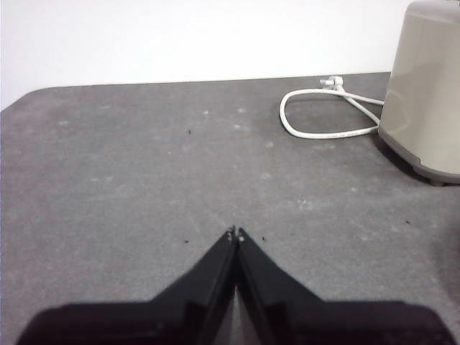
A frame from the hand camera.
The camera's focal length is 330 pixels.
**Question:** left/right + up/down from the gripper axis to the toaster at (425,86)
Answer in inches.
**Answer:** right: 8.0 in and up: 1.4 in

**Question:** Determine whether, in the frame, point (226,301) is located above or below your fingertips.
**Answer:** below

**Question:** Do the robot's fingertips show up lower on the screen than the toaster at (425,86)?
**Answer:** yes

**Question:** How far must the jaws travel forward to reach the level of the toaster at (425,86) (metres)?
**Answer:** approx. 0.244 m

